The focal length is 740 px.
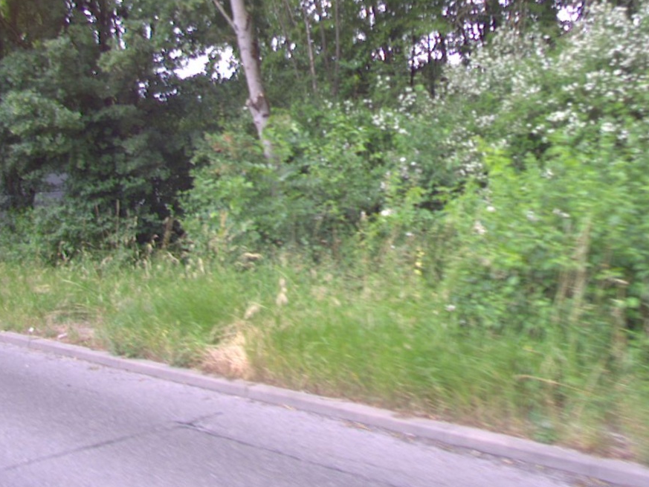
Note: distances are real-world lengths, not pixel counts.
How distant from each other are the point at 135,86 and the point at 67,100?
1208 mm

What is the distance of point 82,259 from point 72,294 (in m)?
3.64

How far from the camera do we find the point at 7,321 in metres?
9.95

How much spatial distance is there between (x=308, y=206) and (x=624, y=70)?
17.9 feet

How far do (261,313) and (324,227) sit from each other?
260cm

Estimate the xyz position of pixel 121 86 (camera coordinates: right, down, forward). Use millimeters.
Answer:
(-3587, -2697, 13021)

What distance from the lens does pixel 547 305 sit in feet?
18.7

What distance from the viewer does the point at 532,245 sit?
555 centimetres

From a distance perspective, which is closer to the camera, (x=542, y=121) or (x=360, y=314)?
(x=360, y=314)

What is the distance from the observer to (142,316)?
26.8 feet

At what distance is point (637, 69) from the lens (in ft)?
36.3

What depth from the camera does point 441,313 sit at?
246 inches

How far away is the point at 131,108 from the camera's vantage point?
12493mm

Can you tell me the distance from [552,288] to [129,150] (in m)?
8.81

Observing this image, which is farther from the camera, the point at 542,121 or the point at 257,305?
the point at 542,121

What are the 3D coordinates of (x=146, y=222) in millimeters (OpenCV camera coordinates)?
(-3485, -397, 14496)

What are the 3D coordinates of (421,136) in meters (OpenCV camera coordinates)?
(1.51, -1.63, 11.51)

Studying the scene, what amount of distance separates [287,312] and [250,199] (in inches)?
86.4

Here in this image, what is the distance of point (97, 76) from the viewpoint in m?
13.4

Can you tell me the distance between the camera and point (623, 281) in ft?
17.9

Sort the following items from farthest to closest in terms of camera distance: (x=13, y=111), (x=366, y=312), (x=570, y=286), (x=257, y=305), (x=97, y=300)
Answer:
1. (x=13, y=111)
2. (x=97, y=300)
3. (x=257, y=305)
4. (x=366, y=312)
5. (x=570, y=286)

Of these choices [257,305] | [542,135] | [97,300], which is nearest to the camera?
[257,305]

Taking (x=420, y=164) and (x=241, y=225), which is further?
(x=420, y=164)
